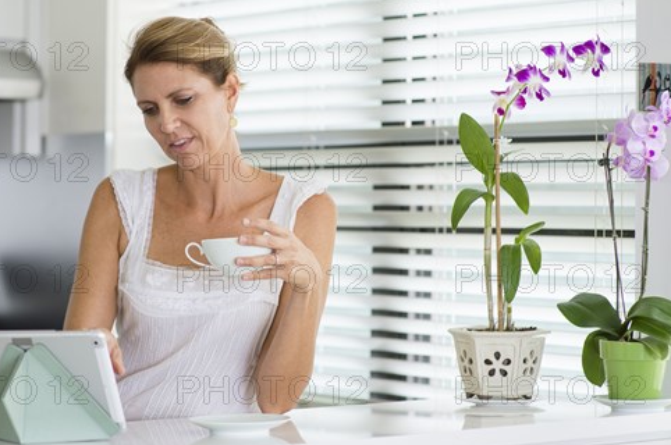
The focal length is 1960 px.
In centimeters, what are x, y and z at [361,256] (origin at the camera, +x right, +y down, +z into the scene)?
(7, 9, 507)

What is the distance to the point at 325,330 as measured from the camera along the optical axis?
5219 mm

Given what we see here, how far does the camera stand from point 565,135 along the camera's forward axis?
4.38m

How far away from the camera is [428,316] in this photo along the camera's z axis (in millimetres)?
4831

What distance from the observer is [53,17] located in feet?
19.3

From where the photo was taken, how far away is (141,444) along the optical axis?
272 cm

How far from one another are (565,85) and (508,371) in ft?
3.79

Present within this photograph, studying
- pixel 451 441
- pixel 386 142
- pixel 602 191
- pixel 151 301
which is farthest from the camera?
pixel 386 142

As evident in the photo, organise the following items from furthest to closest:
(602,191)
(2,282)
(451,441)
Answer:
(2,282)
(602,191)
(451,441)

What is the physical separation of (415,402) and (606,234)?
2.68ft

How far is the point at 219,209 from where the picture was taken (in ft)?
12.3

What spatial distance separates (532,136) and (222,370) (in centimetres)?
119

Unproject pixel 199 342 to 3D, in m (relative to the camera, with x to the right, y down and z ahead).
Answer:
(-0.25, 0.22, 3.57)

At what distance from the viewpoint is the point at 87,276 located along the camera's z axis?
11.9ft

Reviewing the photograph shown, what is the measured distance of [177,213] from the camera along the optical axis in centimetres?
375

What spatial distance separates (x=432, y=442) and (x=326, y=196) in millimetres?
929

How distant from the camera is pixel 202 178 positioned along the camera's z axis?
376cm

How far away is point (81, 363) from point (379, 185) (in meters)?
2.36

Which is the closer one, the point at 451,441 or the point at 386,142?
the point at 451,441

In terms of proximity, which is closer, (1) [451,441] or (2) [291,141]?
(1) [451,441]

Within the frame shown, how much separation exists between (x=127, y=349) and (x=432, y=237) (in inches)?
50.8

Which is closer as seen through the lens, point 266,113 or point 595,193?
point 595,193

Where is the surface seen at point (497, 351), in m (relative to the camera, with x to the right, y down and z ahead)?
(0.28, 0.22, 3.39)
